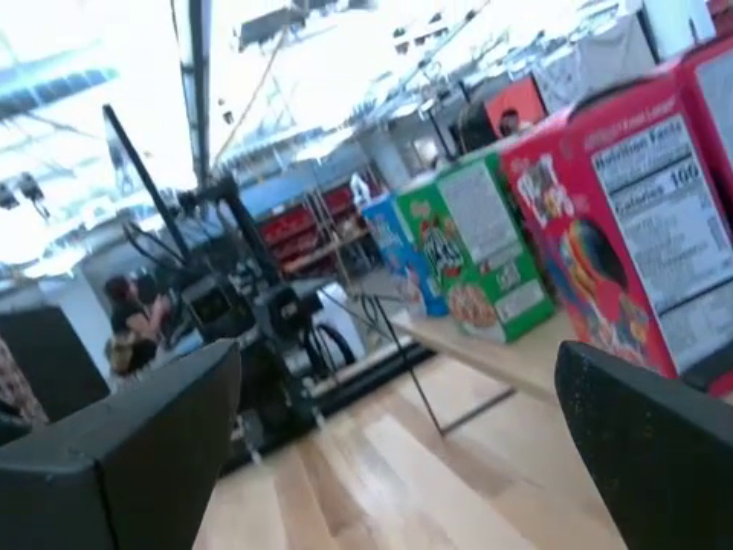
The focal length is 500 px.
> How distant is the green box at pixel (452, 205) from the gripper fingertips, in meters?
Around 0.220 meters to the green box at pixel (452, 205).
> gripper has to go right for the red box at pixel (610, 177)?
yes
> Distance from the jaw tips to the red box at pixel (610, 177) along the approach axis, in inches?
About 3.3 inches, forward only.
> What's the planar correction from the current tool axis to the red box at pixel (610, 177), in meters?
Aligning the claw with the red box at pixel (610, 177) in the end effector's frame takes 0.080 meters right and 0.028 meters up.
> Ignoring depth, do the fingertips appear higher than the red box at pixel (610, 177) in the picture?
No.
